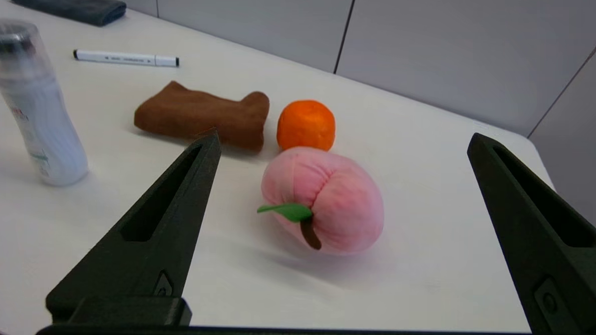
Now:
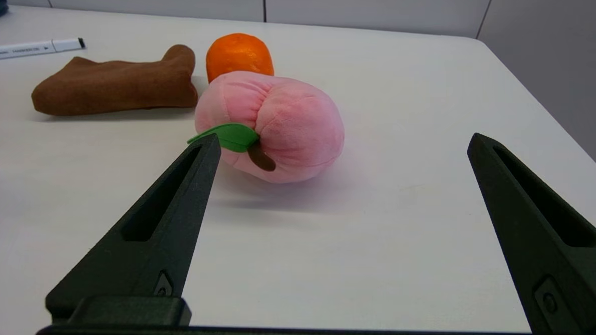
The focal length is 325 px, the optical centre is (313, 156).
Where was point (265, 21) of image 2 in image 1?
[335, 72]
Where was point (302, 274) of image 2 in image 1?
out of view
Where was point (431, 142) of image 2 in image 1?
[461, 243]
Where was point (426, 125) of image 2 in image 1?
[460, 224]
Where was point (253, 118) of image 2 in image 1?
[312, 198]
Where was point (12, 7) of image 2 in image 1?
[128, 11]
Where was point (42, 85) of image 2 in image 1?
[144, 105]
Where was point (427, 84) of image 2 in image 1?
[471, 178]
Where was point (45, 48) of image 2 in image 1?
[148, 61]
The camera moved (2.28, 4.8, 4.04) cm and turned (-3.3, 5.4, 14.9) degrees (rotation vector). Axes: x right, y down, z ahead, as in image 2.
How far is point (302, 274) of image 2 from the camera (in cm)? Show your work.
In image 1: out of view, so can't triangulate
Estimated depth: about 21.0 cm
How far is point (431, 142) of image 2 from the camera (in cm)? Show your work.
In image 1: (461, 243)
Lens distortion: small
With the camera's turn undone = (461, 243) rotated by (3.3, -5.4, -14.9) degrees = (438, 186)
Parallax in y = 186 - 142 = 44 px
Pixels from centre = 186 - 156 = 30 px
Depth = (focal length * move down - pixels from centre * move ahead) / parallax = (325 * 4.8 - 30 * 4.04) / 44 = (1560 - 121.2) / 44 = 1438.8 / 44 = 32.7 cm
